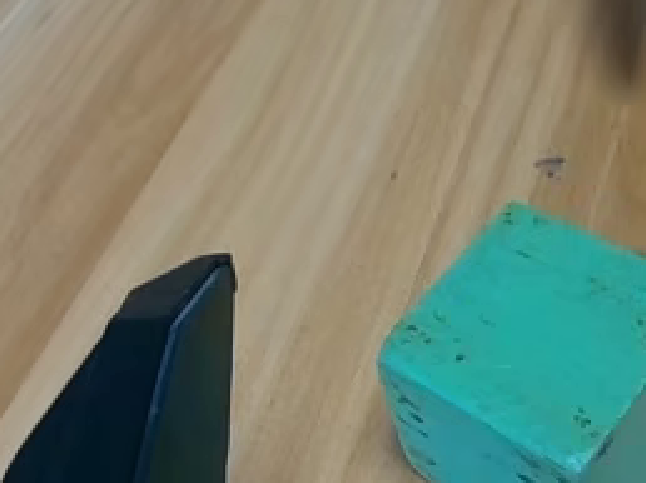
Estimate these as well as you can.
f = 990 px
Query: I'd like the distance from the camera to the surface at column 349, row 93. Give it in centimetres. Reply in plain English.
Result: The camera is 27.5 cm from the surface at column 349, row 93.
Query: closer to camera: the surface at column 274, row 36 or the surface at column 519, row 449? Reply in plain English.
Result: Closer: the surface at column 519, row 449
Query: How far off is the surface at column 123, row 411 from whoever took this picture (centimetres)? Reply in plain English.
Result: Roughly 9.1 cm from the viewpoint.
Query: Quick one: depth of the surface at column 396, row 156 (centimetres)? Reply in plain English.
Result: I'd estimate 25.6 cm.
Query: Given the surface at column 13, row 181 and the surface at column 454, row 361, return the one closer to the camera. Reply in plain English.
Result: Should be the surface at column 454, row 361.
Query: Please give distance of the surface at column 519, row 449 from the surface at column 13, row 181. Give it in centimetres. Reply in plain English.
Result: It comes to 17.7 cm.
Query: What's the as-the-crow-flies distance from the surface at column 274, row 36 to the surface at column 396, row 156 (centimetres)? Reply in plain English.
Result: Somewhere around 6.7 cm.
